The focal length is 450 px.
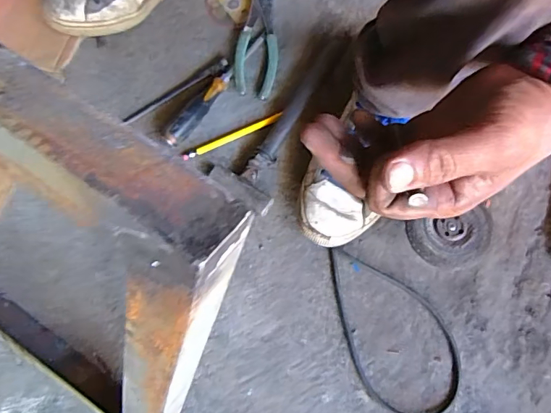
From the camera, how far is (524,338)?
508 millimetres

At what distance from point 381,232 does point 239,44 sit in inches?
12.09

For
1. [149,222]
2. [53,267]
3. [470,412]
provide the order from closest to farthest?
[149,222] < [470,412] < [53,267]

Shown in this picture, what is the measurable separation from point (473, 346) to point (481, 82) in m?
0.35

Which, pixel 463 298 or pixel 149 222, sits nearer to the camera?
pixel 149 222

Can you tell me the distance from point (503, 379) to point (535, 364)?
41mm

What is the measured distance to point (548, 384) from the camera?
493 mm

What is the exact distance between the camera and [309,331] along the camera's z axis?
0.52m

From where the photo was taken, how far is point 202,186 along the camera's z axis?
0.659 ft

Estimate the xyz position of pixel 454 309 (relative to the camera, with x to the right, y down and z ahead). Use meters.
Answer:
(0.209, 0.121, 0.521)

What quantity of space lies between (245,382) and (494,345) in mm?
287

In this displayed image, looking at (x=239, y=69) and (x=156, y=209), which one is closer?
(x=156, y=209)

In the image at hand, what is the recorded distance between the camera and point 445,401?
492 millimetres

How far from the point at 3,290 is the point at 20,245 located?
0.06 m

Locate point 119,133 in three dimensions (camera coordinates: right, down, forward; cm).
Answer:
(-7.0, -3.3, 20.6)

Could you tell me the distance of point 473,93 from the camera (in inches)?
10.70

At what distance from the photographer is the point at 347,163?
10.85 inches

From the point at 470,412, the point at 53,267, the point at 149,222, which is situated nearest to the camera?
the point at 149,222

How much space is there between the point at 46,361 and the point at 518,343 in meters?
0.53

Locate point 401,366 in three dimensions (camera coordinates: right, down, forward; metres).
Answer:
(0.143, 0.181, 0.507)

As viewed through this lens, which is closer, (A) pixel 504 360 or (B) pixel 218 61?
(A) pixel 504 360

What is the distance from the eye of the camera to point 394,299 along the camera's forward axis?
52.6 cm

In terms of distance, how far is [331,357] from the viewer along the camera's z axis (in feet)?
1.68
